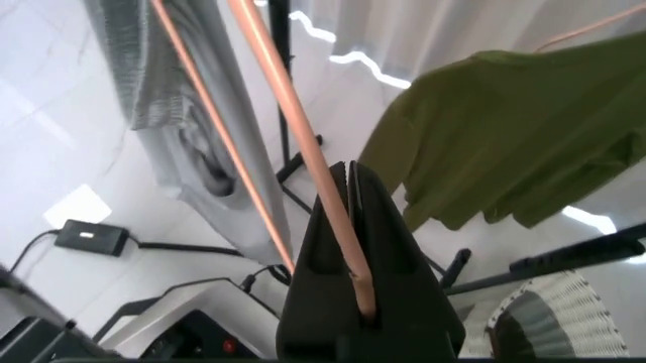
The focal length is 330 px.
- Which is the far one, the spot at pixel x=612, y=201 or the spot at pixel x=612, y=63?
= spot at pixel x=612, y=201
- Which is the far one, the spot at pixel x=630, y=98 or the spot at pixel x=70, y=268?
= spot at pixel x=70, y=268
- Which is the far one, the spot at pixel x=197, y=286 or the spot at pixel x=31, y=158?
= spot at pixel x=31, y=158
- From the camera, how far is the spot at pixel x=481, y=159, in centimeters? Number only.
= 51.8
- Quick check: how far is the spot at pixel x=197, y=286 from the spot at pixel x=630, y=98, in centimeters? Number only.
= 94.0
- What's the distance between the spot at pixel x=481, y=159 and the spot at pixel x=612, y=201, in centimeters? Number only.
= 109.4
